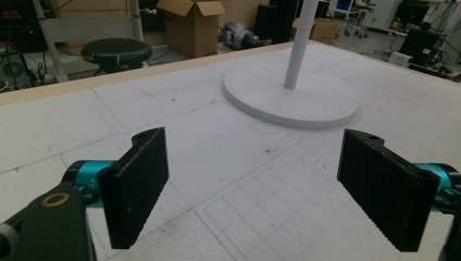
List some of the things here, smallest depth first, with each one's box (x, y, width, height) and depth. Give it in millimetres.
white round base stand: [224, 63, 135, 65]; 344 mm
office chair: [32, 0, 118, 82]; 1046 mm
black round stool: [80, 38, 72, 38]; 1050 mm
black computer tower: [0, 49, 32, 41]; 1275 mm
cardboard box: [157, 0, 68, 58]; 2196 mm
black computer tower: [400, 29, 40, 37]; 2676 mm
cardboard box: [292, 18, 46, 27]; 2788 mm
black computer tower: [254, 4, 23, 35]; 2887 mm

